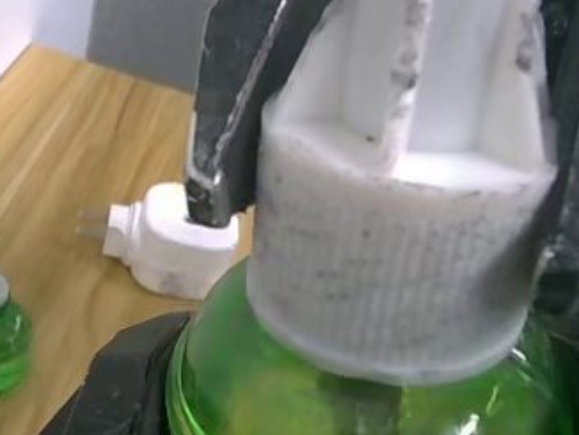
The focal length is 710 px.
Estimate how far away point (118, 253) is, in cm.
39.1
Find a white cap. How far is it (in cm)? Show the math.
Pixel: (404, 176)
Edge pixels: (274, 99), (547, 122)
Span in pixels = √((547 − 274)² + (122 − 99)²) = 274 px
Actual span ≈ 2.2 cm
Distance = focal length × actual span / span in pixels = 710 × 2.2 / 274 = 5.7 cm
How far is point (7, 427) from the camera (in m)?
0.309
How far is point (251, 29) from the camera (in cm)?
6.8
